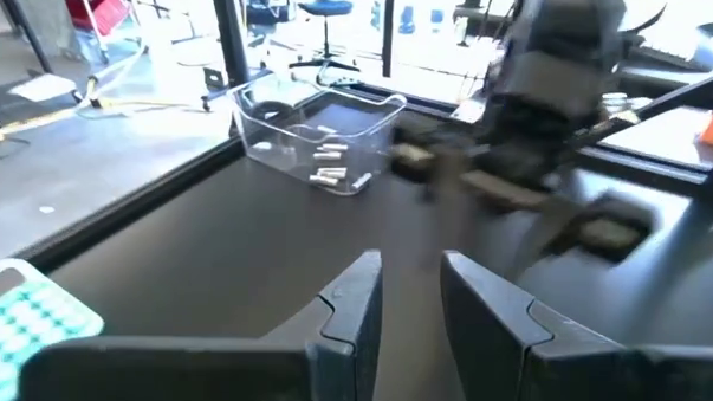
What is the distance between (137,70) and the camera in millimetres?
3569

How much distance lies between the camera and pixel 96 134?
8.519 ft

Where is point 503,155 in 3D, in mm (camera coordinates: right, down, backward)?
(103, -32, -266)

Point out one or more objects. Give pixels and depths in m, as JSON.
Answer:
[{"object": "calculator", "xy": [31, 321], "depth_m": 0.370}]

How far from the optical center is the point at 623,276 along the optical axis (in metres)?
0.46

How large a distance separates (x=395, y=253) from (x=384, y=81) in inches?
23.74

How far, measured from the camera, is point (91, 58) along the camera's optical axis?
3670 mm

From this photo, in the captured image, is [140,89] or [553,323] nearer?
[553,323]

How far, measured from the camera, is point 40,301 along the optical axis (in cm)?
39.1

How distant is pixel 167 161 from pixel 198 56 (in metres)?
1.68

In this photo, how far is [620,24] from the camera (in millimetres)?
255

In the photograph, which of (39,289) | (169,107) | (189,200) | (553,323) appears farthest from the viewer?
(169,107)

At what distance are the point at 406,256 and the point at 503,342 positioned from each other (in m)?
0.43

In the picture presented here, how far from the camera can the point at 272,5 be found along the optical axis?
3.54m

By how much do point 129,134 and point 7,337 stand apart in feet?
8.64

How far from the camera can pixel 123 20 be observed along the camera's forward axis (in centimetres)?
373.1

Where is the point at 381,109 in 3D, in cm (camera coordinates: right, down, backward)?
(5.2, -19.0, -80.1)

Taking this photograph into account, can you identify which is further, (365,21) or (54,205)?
(365,21)
